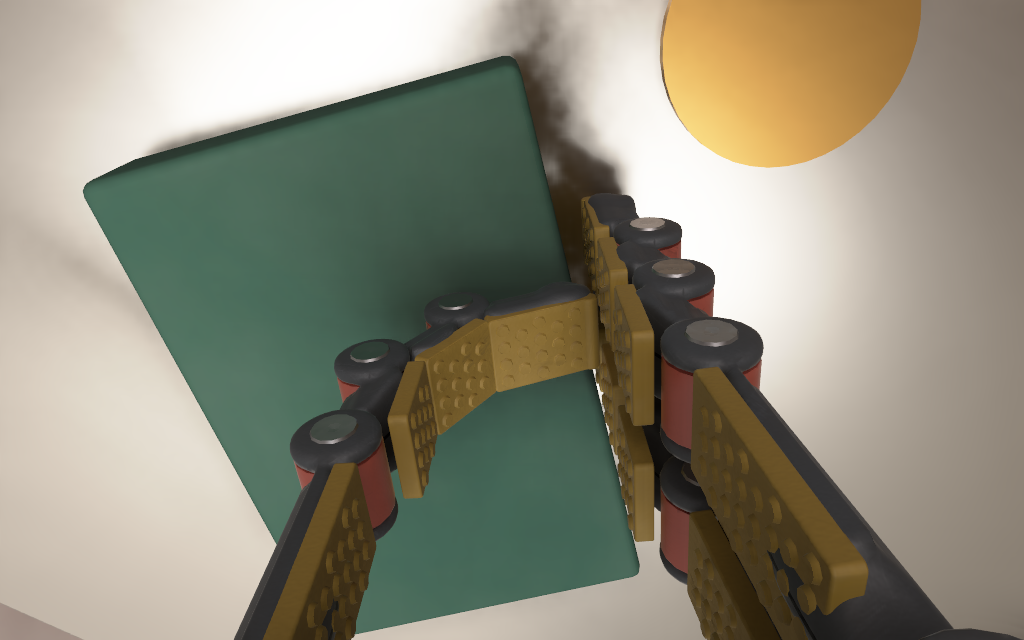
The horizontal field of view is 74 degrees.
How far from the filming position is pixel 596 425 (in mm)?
178

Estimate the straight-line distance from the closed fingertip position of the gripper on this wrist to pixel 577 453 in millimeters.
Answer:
42

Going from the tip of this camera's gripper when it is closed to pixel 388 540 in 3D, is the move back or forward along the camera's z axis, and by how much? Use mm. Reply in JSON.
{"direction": "forward", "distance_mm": 25}

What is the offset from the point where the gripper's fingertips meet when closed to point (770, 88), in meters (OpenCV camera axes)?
(0.056, -0.053, -0.005)

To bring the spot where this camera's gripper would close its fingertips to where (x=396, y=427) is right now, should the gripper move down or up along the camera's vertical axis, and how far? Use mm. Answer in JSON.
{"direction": "down", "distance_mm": 21}

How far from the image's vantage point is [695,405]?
97mm

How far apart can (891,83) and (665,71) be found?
5.5cm

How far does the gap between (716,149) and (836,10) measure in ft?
0.130

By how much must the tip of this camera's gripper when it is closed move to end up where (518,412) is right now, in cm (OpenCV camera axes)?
(-0.5, 2.6, 0.7)

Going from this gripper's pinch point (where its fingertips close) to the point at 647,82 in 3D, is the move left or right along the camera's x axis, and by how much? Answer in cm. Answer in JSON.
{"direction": "right", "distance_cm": 2.7}

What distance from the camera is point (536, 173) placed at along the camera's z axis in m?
0.149

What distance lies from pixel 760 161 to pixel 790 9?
35 millimetres

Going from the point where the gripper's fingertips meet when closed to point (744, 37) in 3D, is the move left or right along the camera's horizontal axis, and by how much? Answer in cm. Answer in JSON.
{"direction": "right", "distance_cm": 4.8}

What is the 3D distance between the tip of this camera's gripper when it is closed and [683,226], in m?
0.047

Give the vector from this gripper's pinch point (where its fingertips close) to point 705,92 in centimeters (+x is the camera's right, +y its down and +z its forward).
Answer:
(4.0, -5.2, -0.5)

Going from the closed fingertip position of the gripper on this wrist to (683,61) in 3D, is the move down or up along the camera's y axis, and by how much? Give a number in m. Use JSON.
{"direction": "up", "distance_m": 0.059}

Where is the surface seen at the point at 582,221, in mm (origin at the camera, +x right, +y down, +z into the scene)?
(18, -26, 176)

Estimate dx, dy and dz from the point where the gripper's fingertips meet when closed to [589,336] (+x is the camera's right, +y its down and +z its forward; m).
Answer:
(0.011, 0.006, -0.015)

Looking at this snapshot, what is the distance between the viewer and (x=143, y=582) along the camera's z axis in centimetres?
23.4

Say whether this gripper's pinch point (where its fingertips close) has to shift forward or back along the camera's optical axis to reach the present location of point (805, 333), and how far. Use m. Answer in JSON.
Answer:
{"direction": "forward", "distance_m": 0.029}
